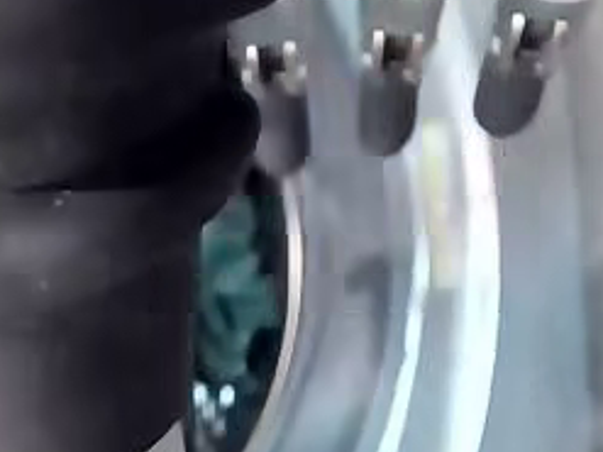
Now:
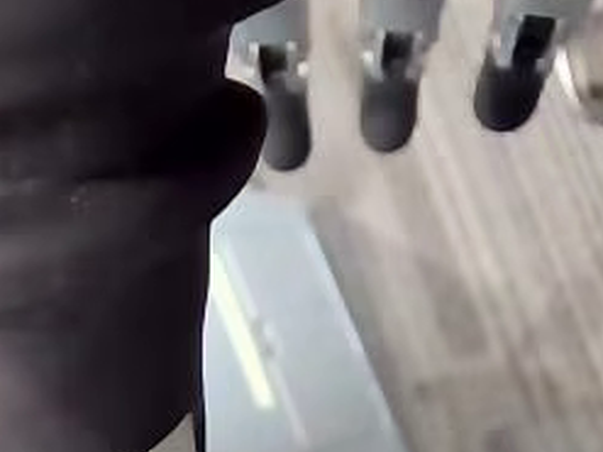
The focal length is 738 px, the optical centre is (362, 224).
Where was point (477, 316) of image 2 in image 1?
out of view
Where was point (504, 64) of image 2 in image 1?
on the gripper
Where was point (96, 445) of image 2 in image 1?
on the gripper
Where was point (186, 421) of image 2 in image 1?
on the gripper
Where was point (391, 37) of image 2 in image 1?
on the gripper
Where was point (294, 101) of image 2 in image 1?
on the gripper
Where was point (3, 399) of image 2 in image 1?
on the gripper
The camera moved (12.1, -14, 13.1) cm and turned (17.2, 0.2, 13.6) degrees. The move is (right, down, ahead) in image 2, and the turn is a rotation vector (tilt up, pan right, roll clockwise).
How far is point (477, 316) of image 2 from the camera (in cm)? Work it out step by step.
In image 1: out of view, so can't triangulate
Depth: about 50.3 cm
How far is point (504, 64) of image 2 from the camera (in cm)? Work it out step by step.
In image 1: it moves with the camera, so can't triangulate
Depth: about 18.4 cm
